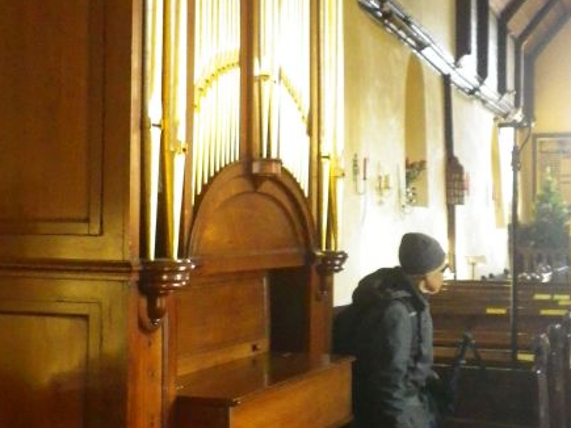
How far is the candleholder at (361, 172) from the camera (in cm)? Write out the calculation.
Edges: (360, 153), (360, 196)
Physical span: about 35.7 cm
Apparent span = 196 - 153 = 43 px
Focal length: about 920 px
Distance from the camera = focal length * physical span / apparent span = 920 * 35.7 / 43 = 763.8 cm
